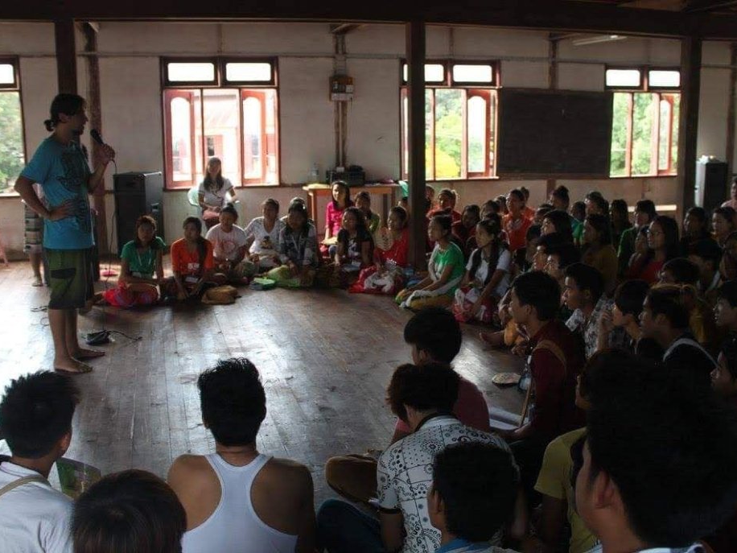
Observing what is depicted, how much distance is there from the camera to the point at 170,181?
33.5 feet

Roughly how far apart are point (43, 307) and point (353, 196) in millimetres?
4487

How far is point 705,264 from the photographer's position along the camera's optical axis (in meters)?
4.95

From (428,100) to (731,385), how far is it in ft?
28.5

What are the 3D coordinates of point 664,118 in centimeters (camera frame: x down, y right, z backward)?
(-243, 455, -1218)

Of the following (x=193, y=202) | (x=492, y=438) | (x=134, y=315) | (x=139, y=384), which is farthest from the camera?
(x=193, y=202)

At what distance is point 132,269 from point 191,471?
17.3 ft

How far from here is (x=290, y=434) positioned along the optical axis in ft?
12.9

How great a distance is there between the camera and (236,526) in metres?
1.93

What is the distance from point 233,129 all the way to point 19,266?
3.12 m

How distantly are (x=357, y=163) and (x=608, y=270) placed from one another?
5.67 m

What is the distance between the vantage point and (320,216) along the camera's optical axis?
10668 millimetres

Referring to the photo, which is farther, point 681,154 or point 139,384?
point 681,154

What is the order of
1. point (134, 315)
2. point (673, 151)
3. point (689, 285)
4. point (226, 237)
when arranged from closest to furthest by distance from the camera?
point (689, 285) < point (134, 315) < point (226, 237) < point (673, 151)

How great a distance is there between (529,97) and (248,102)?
3918 mm

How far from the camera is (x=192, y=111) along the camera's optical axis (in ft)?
33.5

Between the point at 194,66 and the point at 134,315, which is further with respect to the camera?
the point at 194,66

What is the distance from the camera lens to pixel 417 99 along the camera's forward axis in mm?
7505

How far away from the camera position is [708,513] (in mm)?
1005

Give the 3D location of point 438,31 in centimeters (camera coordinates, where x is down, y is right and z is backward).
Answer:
(-331, 94, -1071)

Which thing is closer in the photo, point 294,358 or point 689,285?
point 689,285

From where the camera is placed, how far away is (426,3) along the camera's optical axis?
7220 mm

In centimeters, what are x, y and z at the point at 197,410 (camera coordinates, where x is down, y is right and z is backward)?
(73, -93, -432)
